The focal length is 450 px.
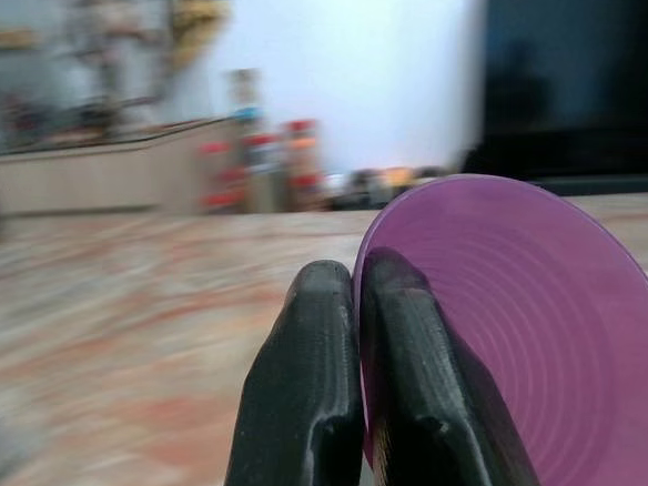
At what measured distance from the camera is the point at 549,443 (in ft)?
0.40

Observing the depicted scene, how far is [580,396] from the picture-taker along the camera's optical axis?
0.410 ft

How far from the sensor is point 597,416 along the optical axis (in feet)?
0.39

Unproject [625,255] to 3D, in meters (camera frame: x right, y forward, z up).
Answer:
(0.087, 0.129, -0.004)

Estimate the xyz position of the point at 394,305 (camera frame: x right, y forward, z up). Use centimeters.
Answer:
(1.2, 7.3, -1.0)

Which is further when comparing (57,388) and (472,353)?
(57,388)

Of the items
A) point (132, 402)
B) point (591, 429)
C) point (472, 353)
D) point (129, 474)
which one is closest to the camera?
point (472, 353)

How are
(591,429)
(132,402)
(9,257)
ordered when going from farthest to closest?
(9,257), (132,402), (591,429)

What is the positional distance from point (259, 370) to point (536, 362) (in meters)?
0.10

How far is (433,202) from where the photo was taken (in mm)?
130

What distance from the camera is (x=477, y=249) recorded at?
0.14m

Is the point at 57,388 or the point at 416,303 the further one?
the point at 57,388

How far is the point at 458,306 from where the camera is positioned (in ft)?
0.48

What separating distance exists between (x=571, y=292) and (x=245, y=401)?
0.369 feet

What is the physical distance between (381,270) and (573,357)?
0.08 m

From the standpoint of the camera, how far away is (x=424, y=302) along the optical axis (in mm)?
72

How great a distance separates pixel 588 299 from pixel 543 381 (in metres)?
0.03

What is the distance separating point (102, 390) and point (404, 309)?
48.5 centimetres

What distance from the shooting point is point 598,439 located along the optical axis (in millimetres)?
116

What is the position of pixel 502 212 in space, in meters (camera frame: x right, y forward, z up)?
(0.055, 0.138, 0.009)

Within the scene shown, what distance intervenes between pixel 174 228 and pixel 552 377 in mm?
1028

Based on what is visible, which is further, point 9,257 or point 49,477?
point 9,257

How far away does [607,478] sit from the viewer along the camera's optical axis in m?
0.11
